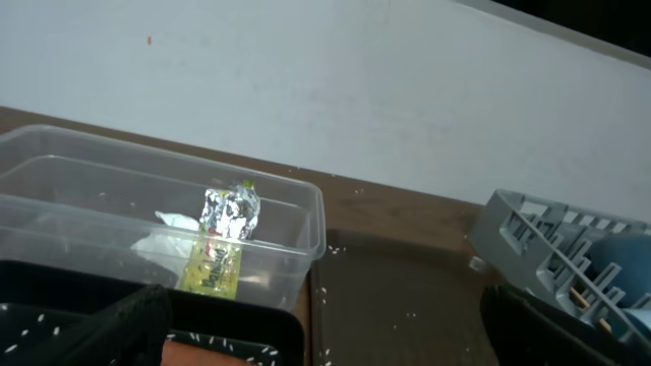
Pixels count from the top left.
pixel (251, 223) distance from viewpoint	36.0 centimeters
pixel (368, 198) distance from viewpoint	62.2 centimeters
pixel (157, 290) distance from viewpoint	8.9 centimeters
